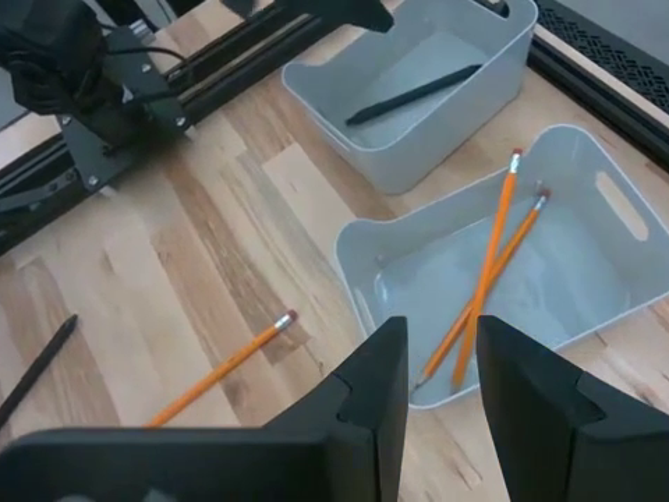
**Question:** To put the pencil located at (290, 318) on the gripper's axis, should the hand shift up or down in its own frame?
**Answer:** down

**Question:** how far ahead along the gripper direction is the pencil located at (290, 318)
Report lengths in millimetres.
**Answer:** 243mm

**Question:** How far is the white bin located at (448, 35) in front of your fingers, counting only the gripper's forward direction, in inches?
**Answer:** 17.1in

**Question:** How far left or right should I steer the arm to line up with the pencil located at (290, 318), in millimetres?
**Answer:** 103mm left

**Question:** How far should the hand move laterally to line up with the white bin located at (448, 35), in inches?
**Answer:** 1.6in right

